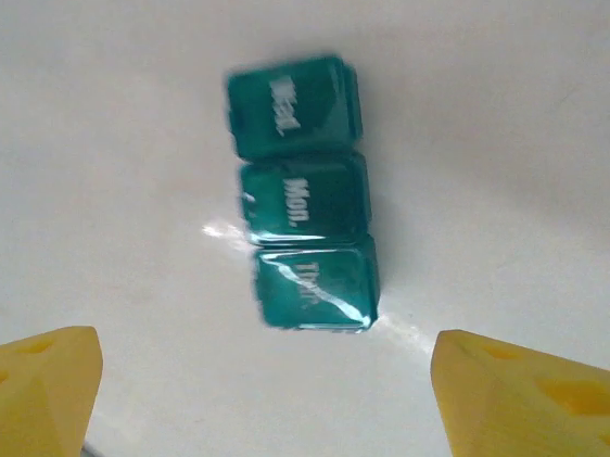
Give the sideways, vertical and forward/back distances from the fingertips to the organiser near 307,191.

13 mm to the right, 14 mm up, 50 mm forward

